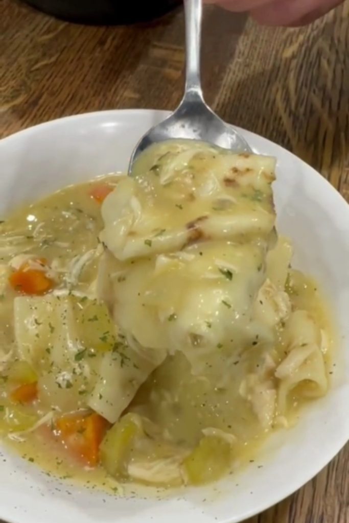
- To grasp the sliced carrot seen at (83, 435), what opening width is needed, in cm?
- For the sliced carrot seen at (83, 435), the width is 2.0 centimetres.
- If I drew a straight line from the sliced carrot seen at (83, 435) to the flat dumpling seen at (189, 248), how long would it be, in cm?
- The vector from the sliced carrot seen at (83, 435) to the flat dumpling seen at (189, 248) has a length of 8.4 centimetres.
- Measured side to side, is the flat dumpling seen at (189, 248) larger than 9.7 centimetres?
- No.
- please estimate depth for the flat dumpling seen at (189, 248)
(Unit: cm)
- Along the camera's viewing axis, the flat dumpling seen at (189, 248) is 32.1 centimetres out.
